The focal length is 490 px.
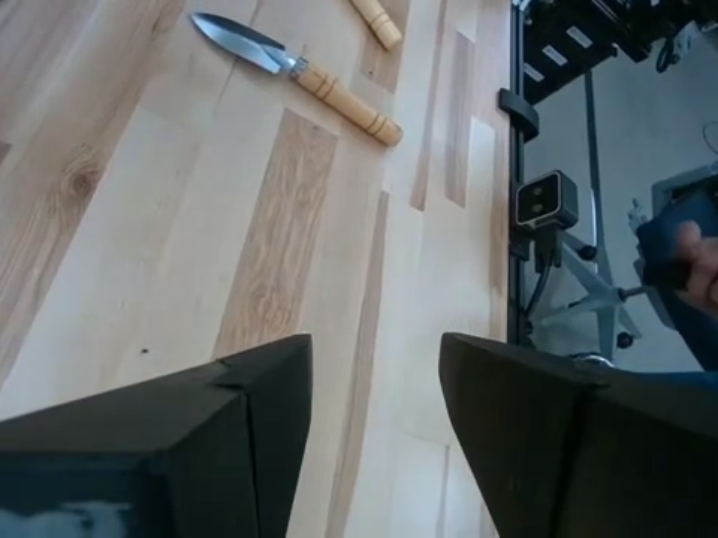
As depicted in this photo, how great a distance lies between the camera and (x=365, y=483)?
297mm

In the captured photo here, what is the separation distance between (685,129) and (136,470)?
12.568 ft

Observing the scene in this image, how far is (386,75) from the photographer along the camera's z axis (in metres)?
0.43

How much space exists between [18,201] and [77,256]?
0.04 meters

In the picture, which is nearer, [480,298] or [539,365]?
[539,365]

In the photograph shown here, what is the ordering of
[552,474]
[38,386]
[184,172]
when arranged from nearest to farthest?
[552,474] < [38,386] < [184,172]

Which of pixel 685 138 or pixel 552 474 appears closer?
pixel 552 474

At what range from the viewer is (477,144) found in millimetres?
472

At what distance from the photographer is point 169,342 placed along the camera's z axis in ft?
0.84

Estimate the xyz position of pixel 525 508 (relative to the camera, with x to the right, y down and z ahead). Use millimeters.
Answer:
(26, 37, 76)

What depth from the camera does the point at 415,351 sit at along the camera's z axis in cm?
35.1

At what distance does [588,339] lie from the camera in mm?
1839

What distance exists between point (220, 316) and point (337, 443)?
10.5 cm

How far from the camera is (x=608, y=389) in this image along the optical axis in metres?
0.06

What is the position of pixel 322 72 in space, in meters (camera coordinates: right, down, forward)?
(-0.028, -0.148, 0.364)

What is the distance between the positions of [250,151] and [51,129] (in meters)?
0.12

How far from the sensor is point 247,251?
0.982 ft

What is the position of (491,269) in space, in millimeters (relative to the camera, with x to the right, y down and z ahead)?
(114, 1, 426)

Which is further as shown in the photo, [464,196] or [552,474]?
[464,196]

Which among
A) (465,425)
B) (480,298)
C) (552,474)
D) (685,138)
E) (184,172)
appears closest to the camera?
(552,474)

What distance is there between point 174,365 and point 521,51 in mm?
534

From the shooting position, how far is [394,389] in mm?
330

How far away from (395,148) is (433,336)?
158 millimetres
